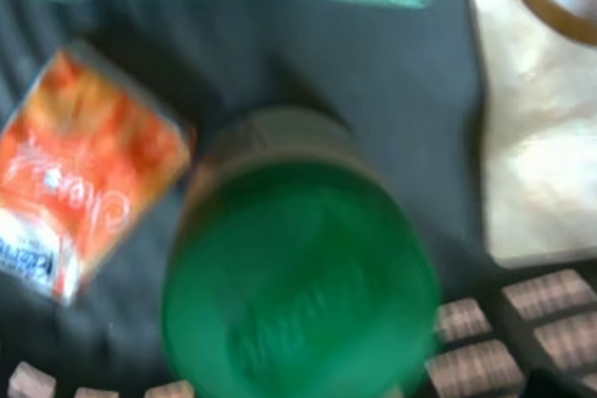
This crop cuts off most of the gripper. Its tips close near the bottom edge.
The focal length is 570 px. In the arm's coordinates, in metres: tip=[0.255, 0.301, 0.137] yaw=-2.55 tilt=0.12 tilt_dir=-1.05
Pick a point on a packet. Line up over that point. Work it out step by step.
Packet: pixel (86, 161)
Going straight down, the gripper lands at: (235, 292)
Error right in the image ~ -0.047 m
Error up in the image ~ 0.014 m
Image right, in the arm's axes = (cos(yaw), sin(yaw)) = (cos(-2.55), sin(-2.55)) = (-0.830, -0.558)
Image up, in the arm's axes = (-sin(yaw), cos(yaw)) = (0.558, -0.830)
Move = error right * image right + error up * image up = -0.047 * (-0.830, -0.558) + 0.014 * (0.558, -0.830) = (0.047, 0.015) m
Goal = tip + move = (0.255, 0.301) + (0.047, 0.015) = (0.302, 0.316) m
Distance to move = sqrt(0.047**2 + 0.015**2) = 0.049 m
Already lined up (within 0.02 m)? 0.049 >= 0.02, so no
